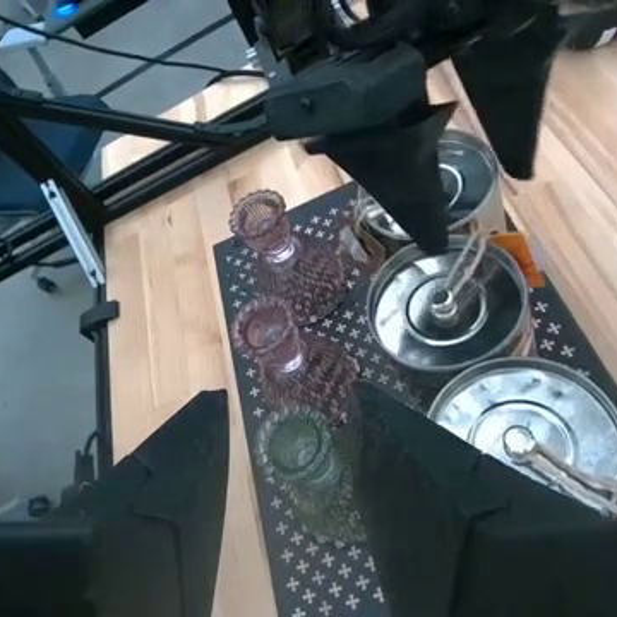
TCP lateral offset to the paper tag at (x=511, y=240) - right: 0.128 m
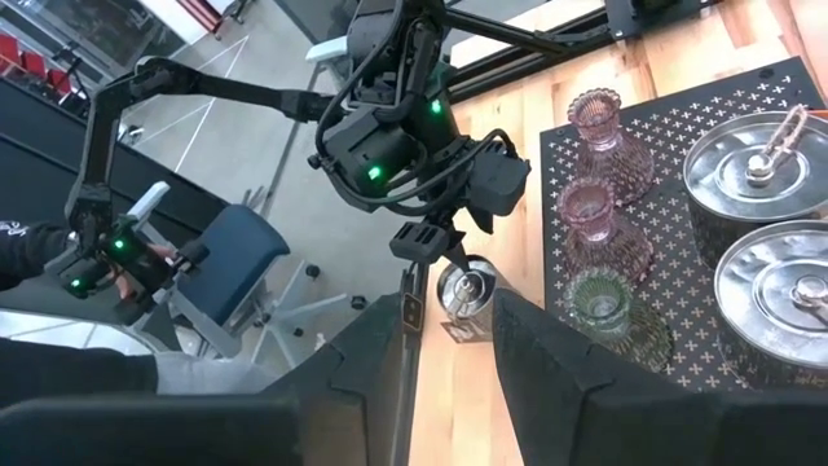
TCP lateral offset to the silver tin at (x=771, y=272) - right: 0.177 m
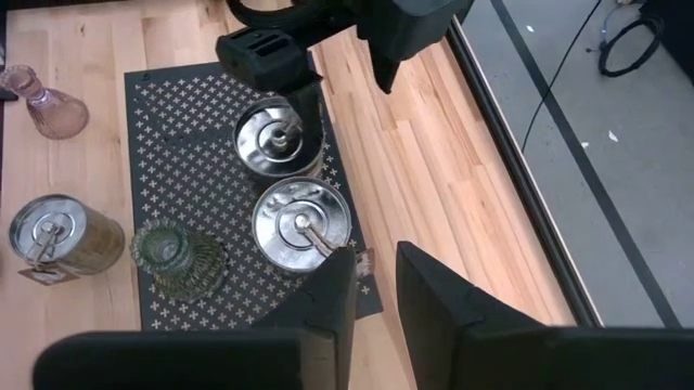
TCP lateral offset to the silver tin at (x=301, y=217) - left: 0.043 m
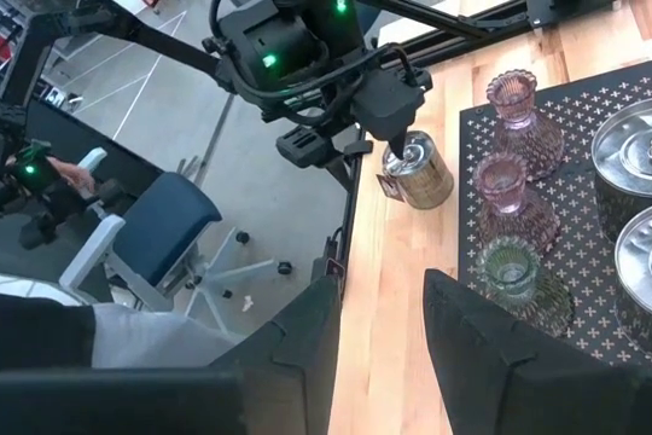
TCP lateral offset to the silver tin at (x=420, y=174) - right: 0.087 m
